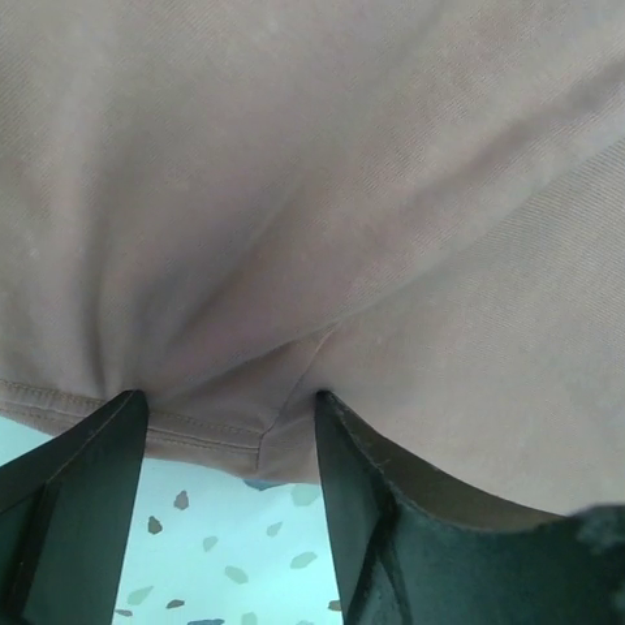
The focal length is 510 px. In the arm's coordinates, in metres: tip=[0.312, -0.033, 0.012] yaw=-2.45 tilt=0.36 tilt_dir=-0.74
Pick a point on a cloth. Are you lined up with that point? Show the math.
Cloth: at (229, 208)
Spot straight below the gripper: (229, 399)
Offset right in the image ≈ 0.001 m
Offset up in the image ≈ 0.056 m
Image right, in the arm's axes = (cos(yaw), sin(yaw)) = (cos(-2.45), sin(-2.45)) = (-0.770, -0.638)
Image up, in the arm's axes = (-sin(yaw), cos(yaw)) = (0.638, -0.770)
Move = offset right · image right + offset up · image up = 0.001 · (-0.770, -0.638) + 0.056 · (0.638, -0.770) = (0.035, -0.044) m
Goal = tip + move = (0.312, -0.033) + (0.035, -0.044) = (0.347, -0.077) m
Length of the move = √(0.035² + (-0.044)²) = 0.056 m
Lined up (within 0.02 m)? 0.056 ≥ 0.02, so no
